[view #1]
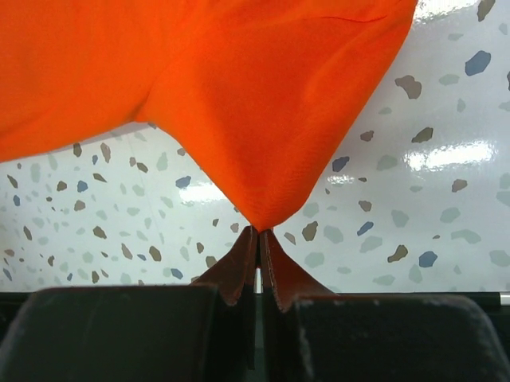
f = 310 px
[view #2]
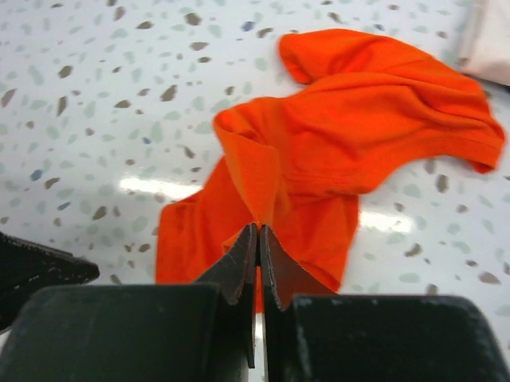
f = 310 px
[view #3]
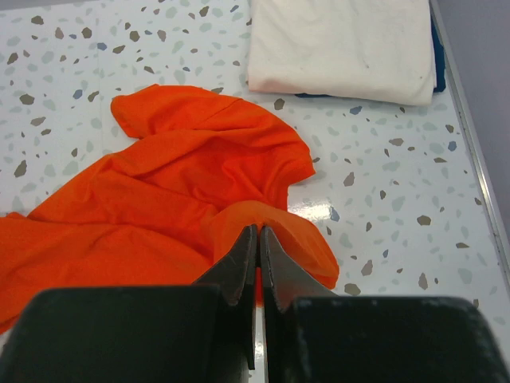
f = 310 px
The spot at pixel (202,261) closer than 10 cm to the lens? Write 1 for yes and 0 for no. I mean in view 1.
0
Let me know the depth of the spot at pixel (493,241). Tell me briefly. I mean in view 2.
The spot at pixel (493,241) sits 33.0 cm from the camera.
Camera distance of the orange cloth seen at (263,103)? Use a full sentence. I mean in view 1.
The depth of the orange cloth seen at (263,103) is 22.8 cm.
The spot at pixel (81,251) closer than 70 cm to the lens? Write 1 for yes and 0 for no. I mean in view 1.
1
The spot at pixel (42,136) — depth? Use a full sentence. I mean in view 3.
The spot at pixel (42,136) is at a depth of 42.9 cm.
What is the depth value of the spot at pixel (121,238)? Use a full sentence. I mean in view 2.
Looking through the camera, the spot at pixel (121,238) is about 35.5 cm away.
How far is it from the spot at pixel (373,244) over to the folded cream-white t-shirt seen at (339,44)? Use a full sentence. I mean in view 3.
The estimated distance from the folded cream-white t-shirt seen at (339,44) to the spot at pixel (373,244) is 26.6 cm.
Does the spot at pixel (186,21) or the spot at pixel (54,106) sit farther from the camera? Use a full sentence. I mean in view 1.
Measured from the camera, the farther of the spot at pixel (186,21) and the spot at pixel (54,106) is the spot at pixel (54,106).
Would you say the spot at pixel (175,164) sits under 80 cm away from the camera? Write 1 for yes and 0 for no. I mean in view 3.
1
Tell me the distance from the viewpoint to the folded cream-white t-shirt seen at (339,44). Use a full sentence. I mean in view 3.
Seen from the camera, the folded cream-white t-shirt seen at (339,44) lies at a depth of 40.5 cm.
